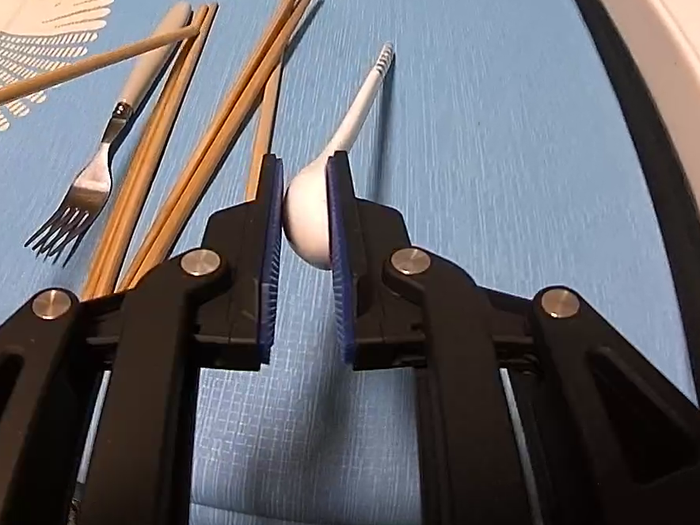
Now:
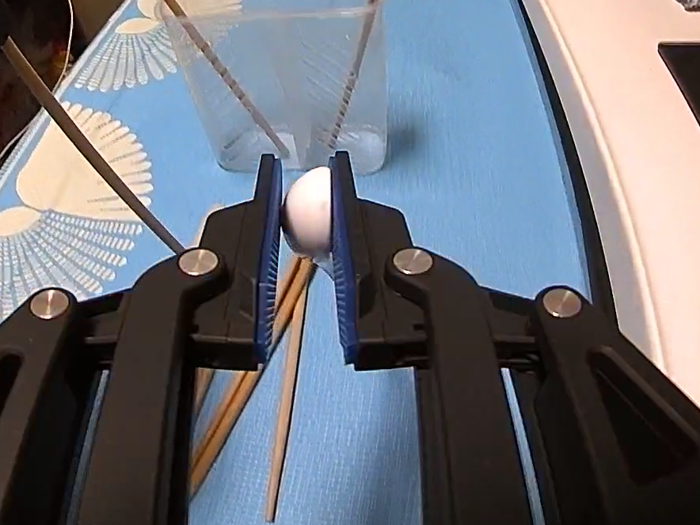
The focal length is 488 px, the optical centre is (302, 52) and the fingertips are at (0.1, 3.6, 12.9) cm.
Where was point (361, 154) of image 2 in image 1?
out of view
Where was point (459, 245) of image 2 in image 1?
[457, 29]
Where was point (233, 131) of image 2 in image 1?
out of view
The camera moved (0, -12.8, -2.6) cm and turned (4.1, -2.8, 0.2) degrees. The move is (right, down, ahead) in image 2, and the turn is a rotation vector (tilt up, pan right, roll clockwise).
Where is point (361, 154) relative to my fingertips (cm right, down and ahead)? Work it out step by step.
Match in image 1: out of view, so can't triangulate
Depth ~ 37.1 cm
Right of the camera ~ 4.6 cm
Down from the camera ~ 8.0 cm
Offset = (right, down, depth) - fingertips = (4.6, 8.0, 37.1) - (0.1, 3.6, 12.9) = (4.5, 4.4, 24.2) cm
Is that point where the fingertips would close? no
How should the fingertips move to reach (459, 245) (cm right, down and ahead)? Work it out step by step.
Match in image 1: (457, 29)
Lens distortion: too large to triangulate
Depth ~ 30.7 cm
Right of the camera ~ 10.9 cm
Down from the camera ~ 13.4 cm
Offset = (right, down, depth) - fingertips = (10.9, 13.4, 30.7) - (0.1, 3.6, 12.9) = (10.8, 9.8, 17.8) cm
Is that point where the fingertips would close? no
